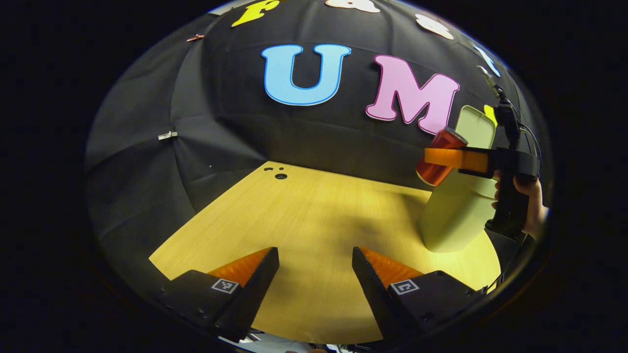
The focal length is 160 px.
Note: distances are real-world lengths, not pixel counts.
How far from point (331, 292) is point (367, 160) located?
0.558 m

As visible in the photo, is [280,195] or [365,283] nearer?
[365,283]

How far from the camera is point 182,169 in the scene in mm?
557

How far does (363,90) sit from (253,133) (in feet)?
1.648

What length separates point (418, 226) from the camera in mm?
436

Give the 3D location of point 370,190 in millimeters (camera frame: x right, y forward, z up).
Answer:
(239, 639, -45)

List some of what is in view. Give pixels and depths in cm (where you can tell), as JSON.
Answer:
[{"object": "desktop", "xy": [304, 220], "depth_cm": 44.5}, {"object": "black cloth wall", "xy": [147, 161]}]

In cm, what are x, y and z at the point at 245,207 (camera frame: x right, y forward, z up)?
(-22.0, 46.4, -9.5)

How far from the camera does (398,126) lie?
49.5 cm

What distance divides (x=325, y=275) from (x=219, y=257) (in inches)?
9.73

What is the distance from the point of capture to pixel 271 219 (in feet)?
1.415

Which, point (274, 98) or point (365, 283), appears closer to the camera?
point (365, 283)

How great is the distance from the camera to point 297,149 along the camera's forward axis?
0.671m

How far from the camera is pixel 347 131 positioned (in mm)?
563

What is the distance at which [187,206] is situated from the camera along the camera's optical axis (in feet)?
1.974

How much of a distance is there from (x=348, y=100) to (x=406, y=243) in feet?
1.867

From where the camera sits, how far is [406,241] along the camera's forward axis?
1.246 feet

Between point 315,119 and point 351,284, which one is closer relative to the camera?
point 351,284
